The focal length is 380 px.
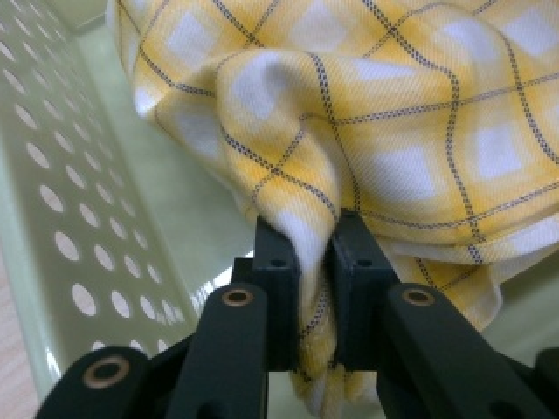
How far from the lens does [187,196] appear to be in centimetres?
17.0

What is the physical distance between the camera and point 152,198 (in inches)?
6.76

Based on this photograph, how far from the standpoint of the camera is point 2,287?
16.8 centimetres

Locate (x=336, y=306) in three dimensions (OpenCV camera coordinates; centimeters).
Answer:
(1.2, 2.1, 8.3)

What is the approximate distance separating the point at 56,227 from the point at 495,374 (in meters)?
0.098

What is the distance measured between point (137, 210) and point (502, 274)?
135mm

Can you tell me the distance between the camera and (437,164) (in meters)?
0.093

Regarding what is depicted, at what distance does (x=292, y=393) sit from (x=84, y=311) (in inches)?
3.19

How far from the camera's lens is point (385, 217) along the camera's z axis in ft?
0.324

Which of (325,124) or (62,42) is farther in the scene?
(62,42)

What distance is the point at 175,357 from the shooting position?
63 millimetres

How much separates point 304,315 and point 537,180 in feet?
0.233

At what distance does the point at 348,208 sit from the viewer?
3.94 inches

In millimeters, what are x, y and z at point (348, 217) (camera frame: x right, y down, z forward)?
(18, 2, 97)

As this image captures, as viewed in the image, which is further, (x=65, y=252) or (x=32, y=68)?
(x=32, y=68)

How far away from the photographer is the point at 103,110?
0.625 feet

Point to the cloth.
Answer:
[393,131]

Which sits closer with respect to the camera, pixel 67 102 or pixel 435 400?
pixel 435 400
